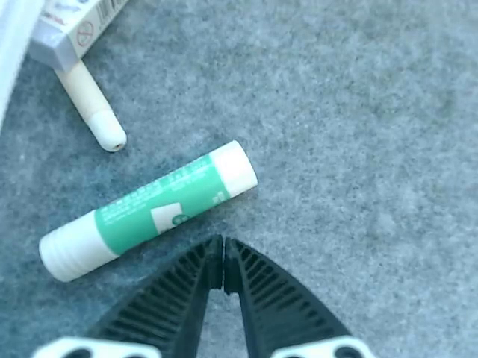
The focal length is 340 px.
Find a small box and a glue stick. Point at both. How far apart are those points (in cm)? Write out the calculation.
Small box: pixel (74, 25), depth ≈ 12.7 cm
Glue stick: pixel (149, 208), depth ≈ 12.2 cm
Difference across the image ≈ 7.4 cm
Depth difference = 12.7 - 12.2 = 0.5 cm
Distance = √(difference across the image² + depth difference²) = √(7.4² + 0.5²) = 7.4 cm
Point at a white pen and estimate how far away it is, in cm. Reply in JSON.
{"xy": [89, 111], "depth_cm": 13.8}
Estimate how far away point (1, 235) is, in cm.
13.8
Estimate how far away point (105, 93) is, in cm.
14.7
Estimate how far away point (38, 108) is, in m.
0.146
